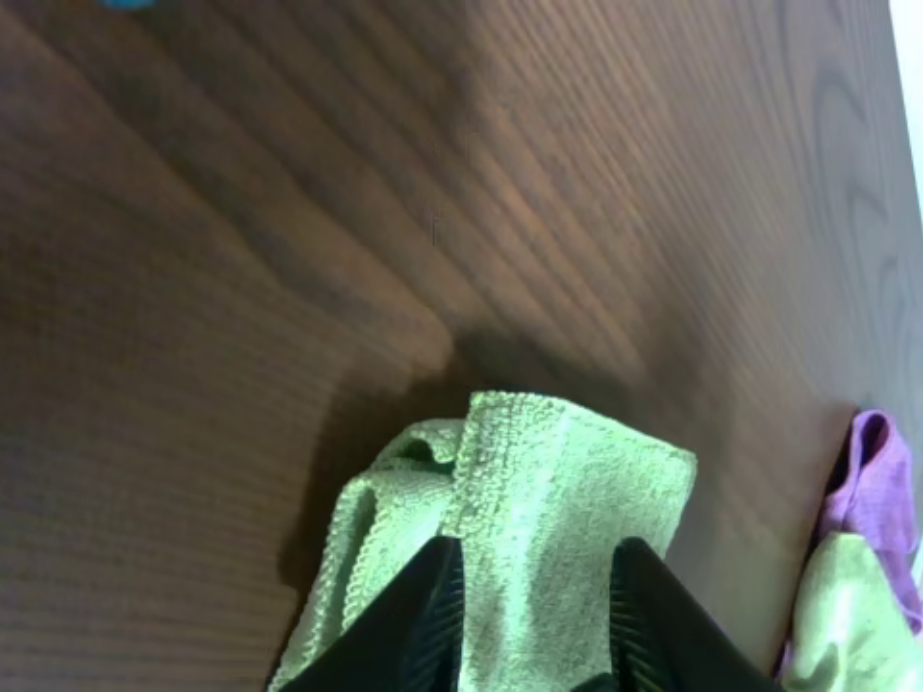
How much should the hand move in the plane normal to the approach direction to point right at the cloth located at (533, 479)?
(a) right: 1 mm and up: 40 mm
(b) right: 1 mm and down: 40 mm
b

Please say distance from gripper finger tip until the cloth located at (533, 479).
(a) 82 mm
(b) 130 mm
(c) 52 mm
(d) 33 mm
a

